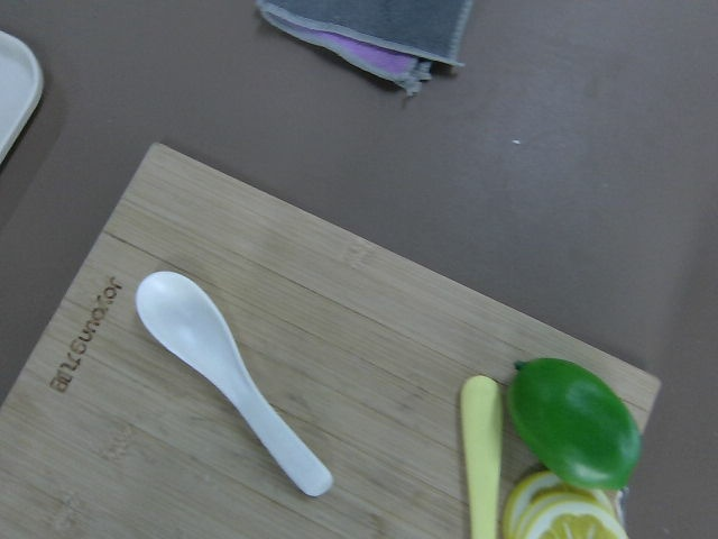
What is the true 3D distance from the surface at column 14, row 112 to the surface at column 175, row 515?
10.7 inches

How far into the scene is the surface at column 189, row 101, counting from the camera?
13.4 inches

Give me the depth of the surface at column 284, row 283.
12.0 inches

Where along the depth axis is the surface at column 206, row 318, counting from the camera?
11.3 inches

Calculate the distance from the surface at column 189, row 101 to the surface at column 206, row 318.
5.9 inches

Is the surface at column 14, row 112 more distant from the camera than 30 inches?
no

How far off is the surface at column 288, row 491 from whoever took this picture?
11.2 inches

